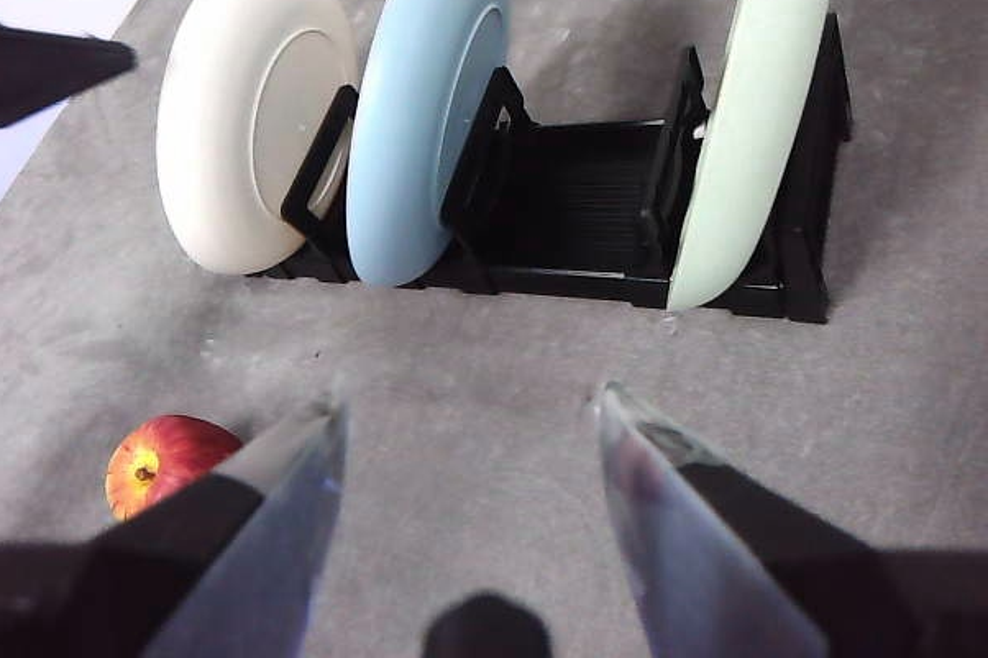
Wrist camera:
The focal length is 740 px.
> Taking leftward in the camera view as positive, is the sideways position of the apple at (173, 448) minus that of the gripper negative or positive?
Positive.
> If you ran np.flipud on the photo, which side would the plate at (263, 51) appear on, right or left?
Left.
